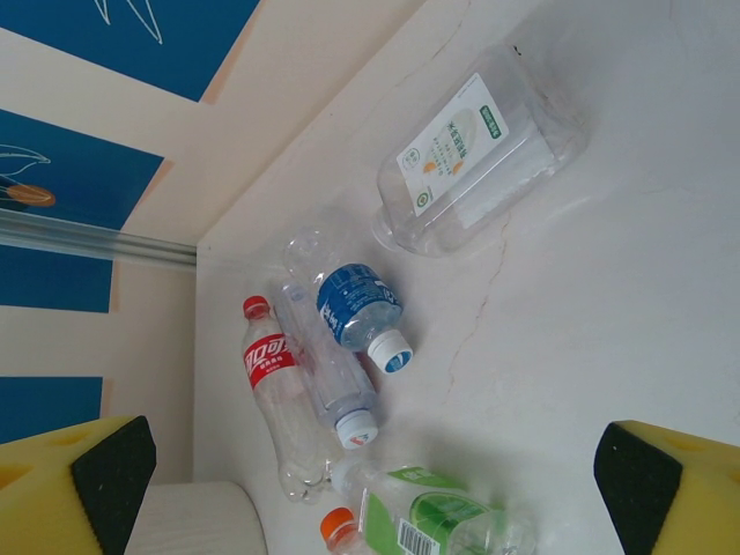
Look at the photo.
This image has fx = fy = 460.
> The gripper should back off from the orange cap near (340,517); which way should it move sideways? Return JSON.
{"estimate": "right"}
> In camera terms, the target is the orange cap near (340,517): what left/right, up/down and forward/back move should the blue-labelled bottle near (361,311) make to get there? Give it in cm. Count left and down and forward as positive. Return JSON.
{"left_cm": 1.7, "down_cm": 17.1, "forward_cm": 1.1}
